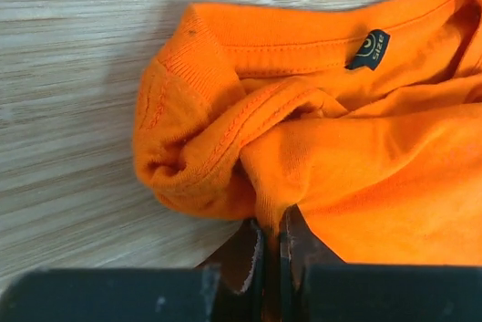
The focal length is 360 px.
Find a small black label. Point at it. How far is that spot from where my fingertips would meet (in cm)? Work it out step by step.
Where the fingertips would meet: pixel (275, 208), depth ≈ 14.9 cm
Small black label: pixel (370, 53), depth ≈ 14.7 cm
Ahead = object depth - fingertip depth = 14.7 - 14.9 = -0.2 cm
Right of the fingertips ≈ 3.9 cm
Down from the fingertips ≈ -6.4 cm
Total distance = √(ahead² + right² + down²) = √((-0.2)² + 3.9² + (-6.4)²) = 7.5 cm
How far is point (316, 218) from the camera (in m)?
0.150
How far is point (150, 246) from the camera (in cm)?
12.9
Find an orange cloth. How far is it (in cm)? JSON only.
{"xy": [394, 157], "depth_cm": 15.3}
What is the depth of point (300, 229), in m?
0.109
